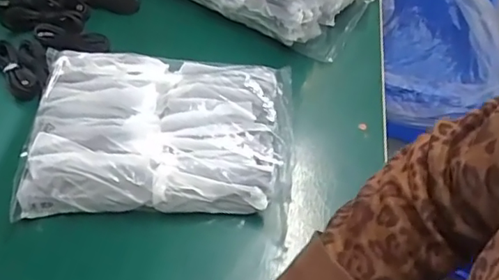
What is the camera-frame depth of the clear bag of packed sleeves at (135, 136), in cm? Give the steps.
Edges: (29, 132), (292, 155)
Actual size across the line of sight ≈ 31.1 cm
Size in the image = √((292 - 29)² + (155 - 132)²) = 264 px
Focal length ≈ 530 px
Distance from the camera = focal length · actual size / size in the image = 530 · 31.1 / 264 = 62.4 cm
